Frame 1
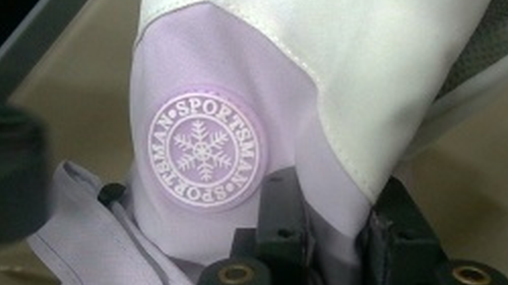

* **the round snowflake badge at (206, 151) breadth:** 0.9 inches
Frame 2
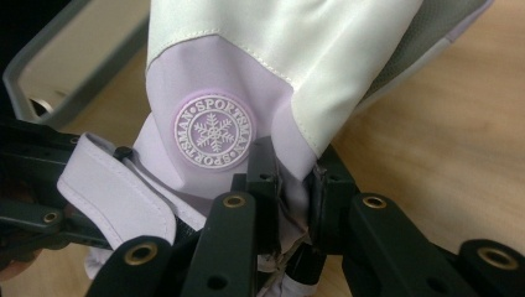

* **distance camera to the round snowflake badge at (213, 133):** 3.7 inches
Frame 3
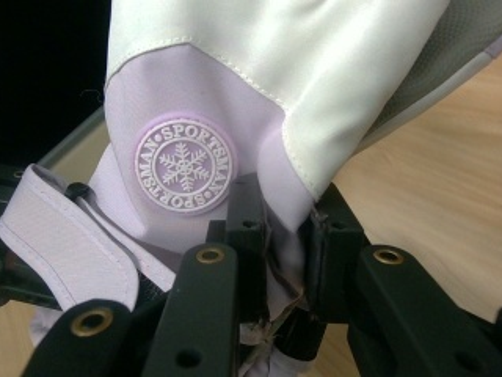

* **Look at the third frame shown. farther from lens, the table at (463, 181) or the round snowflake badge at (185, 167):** The table
